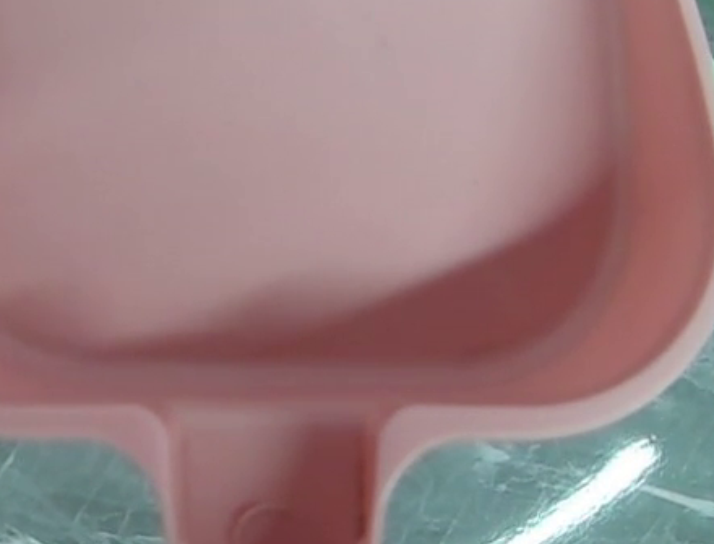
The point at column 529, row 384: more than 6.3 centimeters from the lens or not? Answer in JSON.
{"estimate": true}
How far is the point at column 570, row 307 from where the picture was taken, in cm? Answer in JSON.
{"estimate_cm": 11.2}
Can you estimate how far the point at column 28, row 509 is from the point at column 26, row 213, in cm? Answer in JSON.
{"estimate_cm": 17.1}
